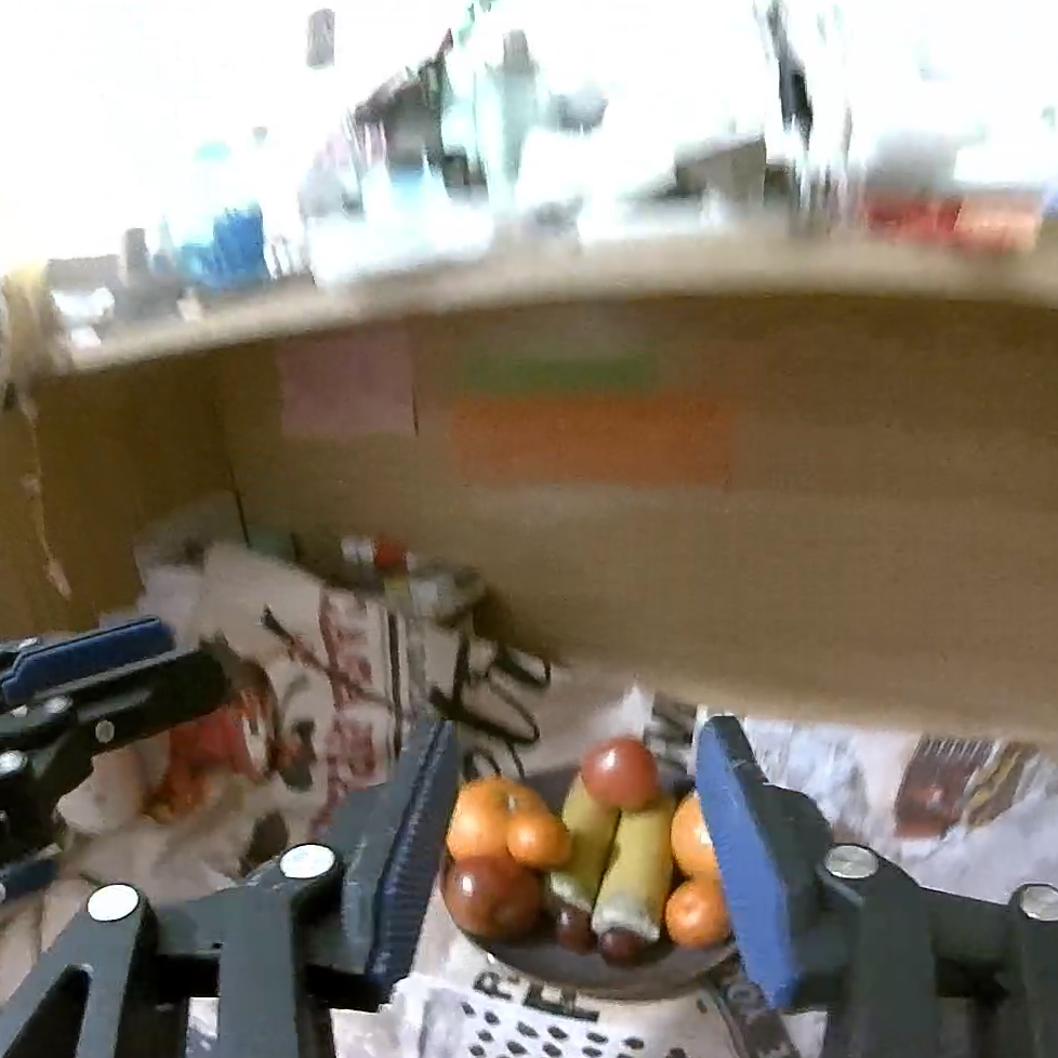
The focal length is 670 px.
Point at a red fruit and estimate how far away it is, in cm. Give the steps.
Position in the image: (619, 772)
Edge pixels: (588, 792), (655, 758)
Span in pixels = sqrt((655 - 588)^2 + (792 - 758)^2) = 75 px
Physical span: about 4.4 cm
Depth = focal length * physical span / span in pixels = 670 * 4.4 / 75 = 39.3 cm
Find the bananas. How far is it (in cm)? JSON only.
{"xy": [622, 865], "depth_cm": 34.1}
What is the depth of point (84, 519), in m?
0.43
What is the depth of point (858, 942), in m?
0.06
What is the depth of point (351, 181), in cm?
27.4
